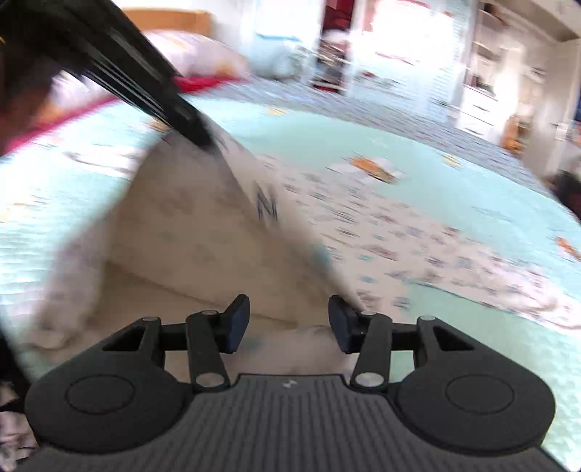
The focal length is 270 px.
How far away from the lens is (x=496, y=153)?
3.393 ft

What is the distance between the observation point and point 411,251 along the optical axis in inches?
12.50

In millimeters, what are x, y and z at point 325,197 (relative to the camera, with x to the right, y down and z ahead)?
(50, -59, 397)

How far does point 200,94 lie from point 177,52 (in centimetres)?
23.9

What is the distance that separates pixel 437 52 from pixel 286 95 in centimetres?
164.4

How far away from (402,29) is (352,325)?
2.53 metres

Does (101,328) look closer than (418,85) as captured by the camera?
Yes

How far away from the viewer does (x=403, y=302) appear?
0.25 m

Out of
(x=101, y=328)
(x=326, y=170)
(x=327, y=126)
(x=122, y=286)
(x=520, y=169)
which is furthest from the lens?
(x=520, y=169)

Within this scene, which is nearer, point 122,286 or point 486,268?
point 122,286

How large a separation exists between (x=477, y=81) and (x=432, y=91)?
1.686ft

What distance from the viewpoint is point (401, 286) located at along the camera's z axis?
0.878ft

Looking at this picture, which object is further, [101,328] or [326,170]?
[326,170]

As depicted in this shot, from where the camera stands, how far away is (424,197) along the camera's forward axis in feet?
1.50

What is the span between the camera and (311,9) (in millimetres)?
1781

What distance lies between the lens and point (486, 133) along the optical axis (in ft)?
6.05

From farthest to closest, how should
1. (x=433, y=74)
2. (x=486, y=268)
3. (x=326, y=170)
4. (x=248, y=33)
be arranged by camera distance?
(x=248, y=33)
(x=433, y=74)
(x=326, y=170)
(x=486, y=268)

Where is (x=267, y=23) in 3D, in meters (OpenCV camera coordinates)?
(-0.231, -2.017, 1.959)

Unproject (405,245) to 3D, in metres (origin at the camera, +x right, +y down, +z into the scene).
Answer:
(0.144, 0.011, 0.325)

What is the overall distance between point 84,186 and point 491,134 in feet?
9.02

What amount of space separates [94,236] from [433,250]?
1.416ft

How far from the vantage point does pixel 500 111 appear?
1680 millimetres

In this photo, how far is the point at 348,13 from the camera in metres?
1.77
